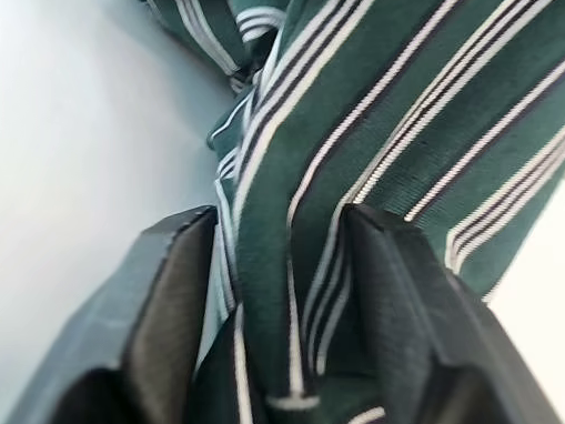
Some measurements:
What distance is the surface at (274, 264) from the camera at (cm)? 8.2 cm.
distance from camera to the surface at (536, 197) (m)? 0.106 m.
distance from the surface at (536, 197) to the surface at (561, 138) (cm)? 1.8 cm.
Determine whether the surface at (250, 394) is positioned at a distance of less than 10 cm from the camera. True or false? True.
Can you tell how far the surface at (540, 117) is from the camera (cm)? 9.5 cm.
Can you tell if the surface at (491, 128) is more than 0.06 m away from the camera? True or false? True.
